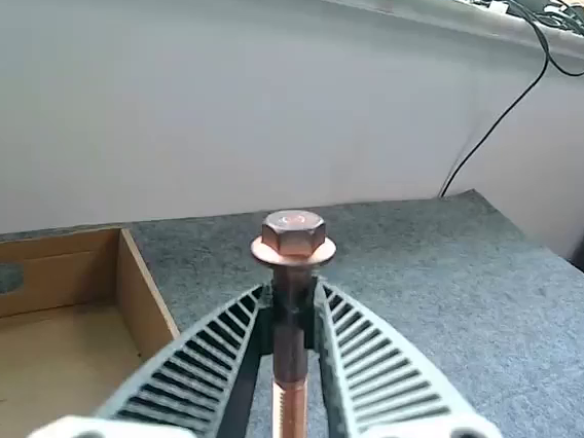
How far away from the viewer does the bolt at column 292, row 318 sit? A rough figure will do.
0.12 metres.
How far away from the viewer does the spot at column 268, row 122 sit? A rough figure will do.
0.47 metres.
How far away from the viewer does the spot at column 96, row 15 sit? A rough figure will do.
0.35 metres.
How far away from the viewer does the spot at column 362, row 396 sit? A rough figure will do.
0.09 metres.
